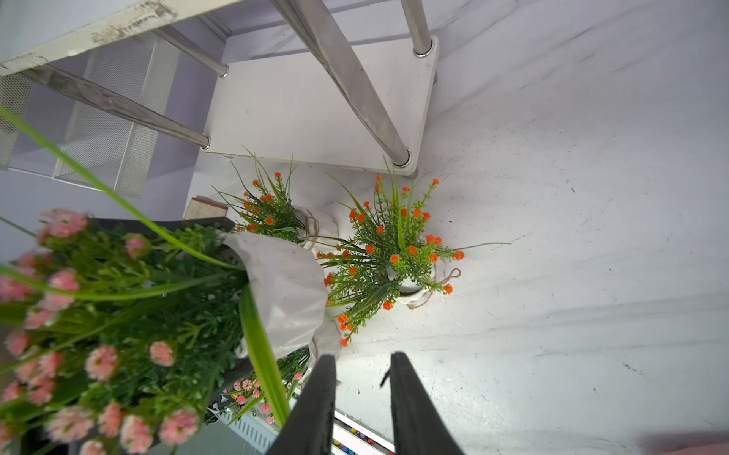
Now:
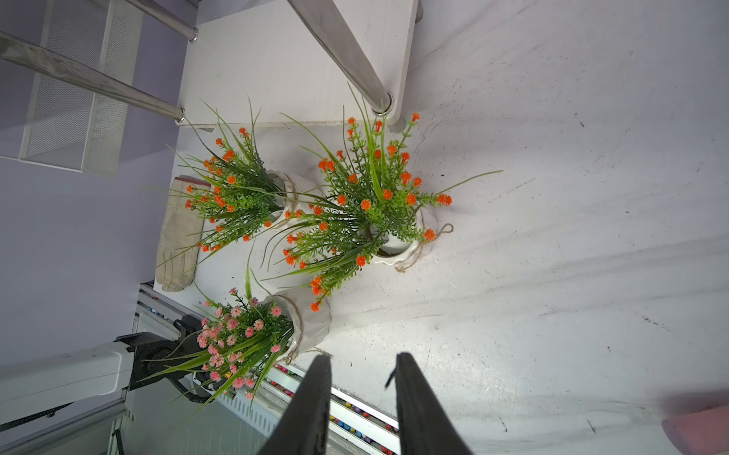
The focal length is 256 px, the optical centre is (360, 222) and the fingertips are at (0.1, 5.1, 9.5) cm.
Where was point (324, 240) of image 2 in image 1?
[352, 282]
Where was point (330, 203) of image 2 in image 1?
[355, 247]
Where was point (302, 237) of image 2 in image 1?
[332, 279]
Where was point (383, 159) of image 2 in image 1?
[408, 218]
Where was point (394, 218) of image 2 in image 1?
[415, 268]
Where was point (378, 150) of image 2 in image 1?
[404, 209]
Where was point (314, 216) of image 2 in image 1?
[341, 258]
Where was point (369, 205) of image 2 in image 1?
[398, 259]
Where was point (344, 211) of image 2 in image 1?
[367, 254]
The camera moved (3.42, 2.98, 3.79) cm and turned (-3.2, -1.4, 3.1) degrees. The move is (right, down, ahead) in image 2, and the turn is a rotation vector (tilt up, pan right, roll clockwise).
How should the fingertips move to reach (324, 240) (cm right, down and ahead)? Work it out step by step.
Match in image 1: (352, 282)
Lens distortion: small
With the camera's turn undone = (352, 282) rotated by (3.2, 1.4, -3.1) degrees = (361, 267)
Parallax in x = 361 - 324 = 37 px
Pixels from centre = 361 - 360 = 1 px
Depth = (focal length * move right - pixels from centre * move ahead) / parallax = (256 * 3.42 - 1 * 3.79) / 37 = (875.52 - 3.79) / 37 = 871.73 / 37 = 23.6 cm
Right of the camera: about -3.3 cm
Down from the camera: about 1.5 cm
From the fingertips = (right, down, depth) - fingertips = (-3.3, 1.5, 23.6) - (0.1, 5.1, 9.5) = (-3.4, -3.6, 14.1) cm
Would the fingertips close on that exact spot? no
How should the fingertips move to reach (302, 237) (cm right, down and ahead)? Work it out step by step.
Match in image 1: (332, 279)
Lens distortion: small
With the camera's turn undone = (332, 279) rotated by (3.2, 1.4, -3.1) degrees = (341, 265)
Parallax in x = 341 - 302 = 39 px
Pixels from centre = 341 - 360 = -19 px
Depth = (focal length * move right - pixels from centre * move ahead) / parallax = (256 * 3.42 - (-19) * 3.79) / 39 = (875.52 - (-72.01)) / 39 = 947.53 / 39 = 24.3 cm
Right of the camera = (x - centre x) * depth / focal length = (302 - 360) * 24.3 / 256 = -5.5 cm
Down from the camera = (y - centre y) * depth / focal length = (237 - 222) * 24.3 / 256 = 1.4 cm
From the fingertips = (right, down, depth) - fingertips = (-5.5, 1.4, 24.3) - (0.1, 5.1, 9.5) = (-5.6, -3.7, 14.8) cm
Would the fingertips close on that exact spot? no
